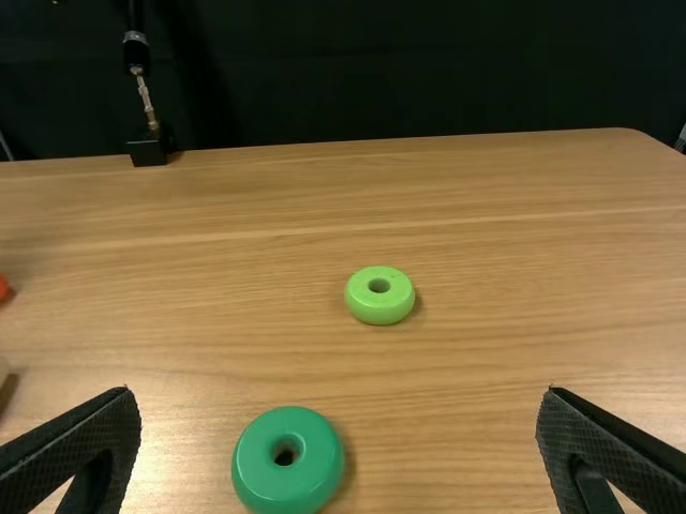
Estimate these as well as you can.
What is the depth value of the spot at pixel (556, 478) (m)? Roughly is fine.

0.09

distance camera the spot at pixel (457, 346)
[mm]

290

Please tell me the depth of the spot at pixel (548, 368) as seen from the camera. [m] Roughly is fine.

0.27

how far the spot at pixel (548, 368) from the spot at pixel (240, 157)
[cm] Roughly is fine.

46

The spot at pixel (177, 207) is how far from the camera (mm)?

468

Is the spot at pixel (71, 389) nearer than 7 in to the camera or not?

No

